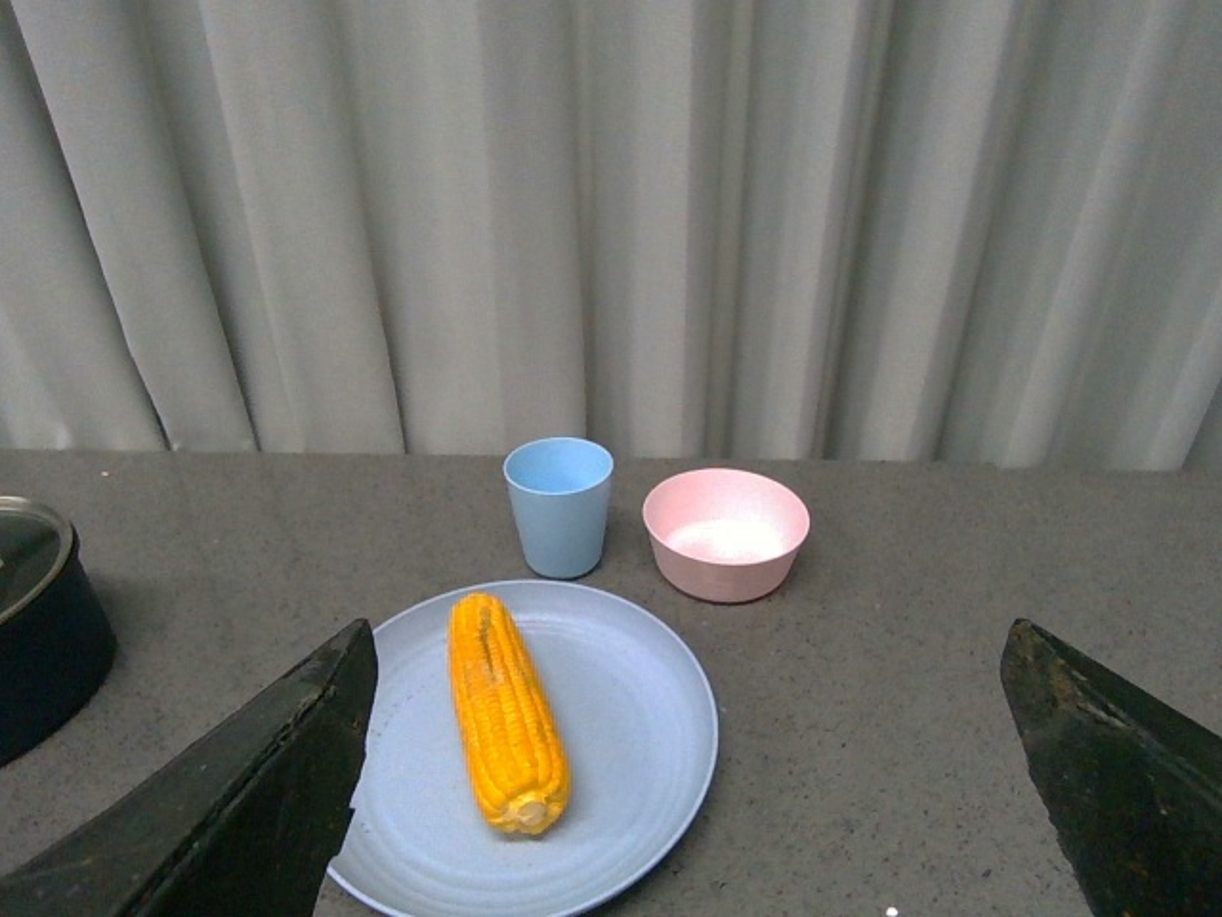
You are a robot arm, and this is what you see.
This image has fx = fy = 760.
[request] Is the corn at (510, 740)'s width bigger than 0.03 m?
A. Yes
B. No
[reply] A
